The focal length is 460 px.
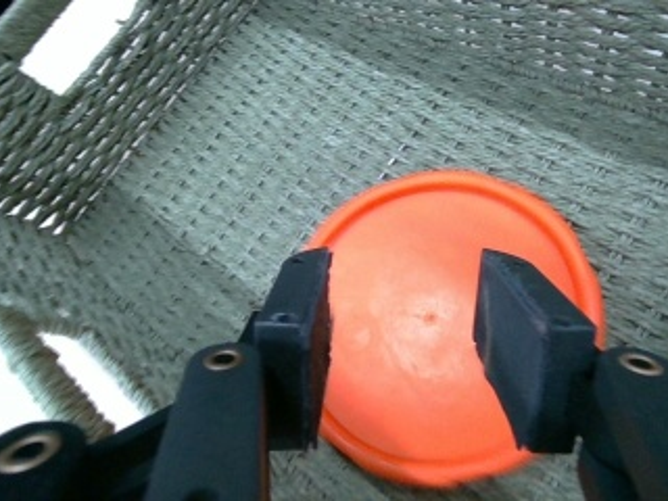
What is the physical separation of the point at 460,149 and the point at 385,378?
135 millimetres

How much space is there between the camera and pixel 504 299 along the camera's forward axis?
0.086 meters

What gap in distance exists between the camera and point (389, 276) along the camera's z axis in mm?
228

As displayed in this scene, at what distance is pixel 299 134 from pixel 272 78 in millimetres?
57

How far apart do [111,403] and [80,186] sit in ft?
0.505

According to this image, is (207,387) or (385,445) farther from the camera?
(385,445)

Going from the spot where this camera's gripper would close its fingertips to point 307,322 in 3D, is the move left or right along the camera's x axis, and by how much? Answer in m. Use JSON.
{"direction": "left", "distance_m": 0.019}

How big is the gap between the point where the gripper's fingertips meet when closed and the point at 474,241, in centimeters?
11.9

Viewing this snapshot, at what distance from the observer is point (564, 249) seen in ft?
0.647

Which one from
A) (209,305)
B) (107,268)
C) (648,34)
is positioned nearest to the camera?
(648,34)

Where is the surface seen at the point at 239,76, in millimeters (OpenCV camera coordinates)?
(-70, -130, 342)

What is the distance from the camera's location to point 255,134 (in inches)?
12.47

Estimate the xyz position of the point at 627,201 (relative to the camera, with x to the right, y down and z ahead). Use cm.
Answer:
(14.4, -2.4, 21.4)

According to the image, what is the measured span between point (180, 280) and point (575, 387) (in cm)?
26.5

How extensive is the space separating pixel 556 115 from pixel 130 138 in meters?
0.289

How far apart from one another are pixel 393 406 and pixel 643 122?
0.191m

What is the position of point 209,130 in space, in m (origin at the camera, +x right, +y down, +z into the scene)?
(-0.090, -0.087, 0.335)

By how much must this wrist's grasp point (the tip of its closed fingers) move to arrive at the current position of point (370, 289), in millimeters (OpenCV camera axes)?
(4, 13, 118)

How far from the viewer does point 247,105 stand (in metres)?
0.330

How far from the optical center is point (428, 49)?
0.289 meters

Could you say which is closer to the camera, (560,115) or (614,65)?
(614,65)

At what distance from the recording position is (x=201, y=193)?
0.317 meters

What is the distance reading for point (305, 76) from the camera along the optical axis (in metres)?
0.318

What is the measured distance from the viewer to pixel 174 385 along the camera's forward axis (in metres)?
0.228

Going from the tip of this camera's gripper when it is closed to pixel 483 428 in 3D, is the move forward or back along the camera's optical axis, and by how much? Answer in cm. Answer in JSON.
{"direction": "forward", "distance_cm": 8.0}

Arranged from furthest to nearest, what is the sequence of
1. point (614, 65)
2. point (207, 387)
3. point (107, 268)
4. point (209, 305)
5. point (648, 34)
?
point (107, 268) → point (209, 305) → point (614, 65) → point (648, 34) → point (207, 387)
